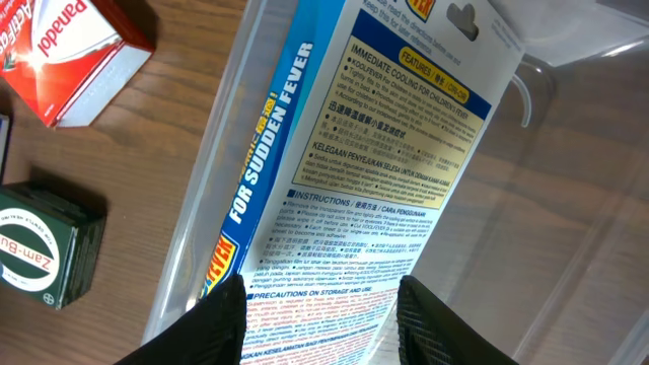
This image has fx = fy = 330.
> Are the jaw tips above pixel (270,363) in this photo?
yes
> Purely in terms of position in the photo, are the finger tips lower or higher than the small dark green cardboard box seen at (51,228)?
lower
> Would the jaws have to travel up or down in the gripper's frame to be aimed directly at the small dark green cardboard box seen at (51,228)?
down
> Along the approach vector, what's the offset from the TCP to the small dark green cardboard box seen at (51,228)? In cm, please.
around 9.7 centimeters
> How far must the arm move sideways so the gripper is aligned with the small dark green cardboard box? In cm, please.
16.6 centimeters left
